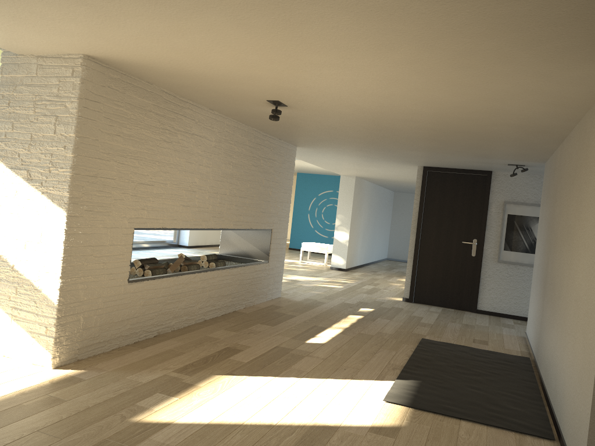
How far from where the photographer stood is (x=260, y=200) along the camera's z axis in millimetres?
5787

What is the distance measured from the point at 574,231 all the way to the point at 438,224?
4.03 meters

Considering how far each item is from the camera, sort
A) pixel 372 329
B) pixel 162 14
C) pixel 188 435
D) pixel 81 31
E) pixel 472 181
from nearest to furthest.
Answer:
pixel 162 14, pixel 188 435, pixel 81 31, pixel 372 329, pixel 472 181

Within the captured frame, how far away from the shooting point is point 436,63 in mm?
2606

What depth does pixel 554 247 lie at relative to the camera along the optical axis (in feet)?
13.5

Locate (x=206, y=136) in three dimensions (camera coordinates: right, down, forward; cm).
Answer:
(-81, -71, 459)

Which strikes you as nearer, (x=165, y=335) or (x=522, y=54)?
(x=522, y=54)

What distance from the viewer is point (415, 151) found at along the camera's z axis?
5881 mm

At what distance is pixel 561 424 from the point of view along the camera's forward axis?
9.64 ft

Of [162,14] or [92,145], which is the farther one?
[92,145]

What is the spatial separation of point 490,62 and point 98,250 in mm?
2650

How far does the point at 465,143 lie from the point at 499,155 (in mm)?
787

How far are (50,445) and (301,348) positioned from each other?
2314 mm

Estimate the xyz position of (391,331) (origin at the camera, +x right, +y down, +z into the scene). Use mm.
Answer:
(970, 1188, 5294)

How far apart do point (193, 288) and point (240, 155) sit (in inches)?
56.4

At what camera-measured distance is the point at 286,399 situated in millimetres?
3096

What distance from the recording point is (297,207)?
14.6 m

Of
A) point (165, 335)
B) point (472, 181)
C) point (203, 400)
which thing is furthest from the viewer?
point (472, 181)

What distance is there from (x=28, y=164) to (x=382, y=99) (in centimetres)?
235

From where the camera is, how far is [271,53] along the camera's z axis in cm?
274

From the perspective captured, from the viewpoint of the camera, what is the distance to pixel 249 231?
630cm

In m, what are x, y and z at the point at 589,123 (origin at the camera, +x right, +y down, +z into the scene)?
(1.77, -0.56, 3.13)

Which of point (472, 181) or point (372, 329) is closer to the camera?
point (372, 329)
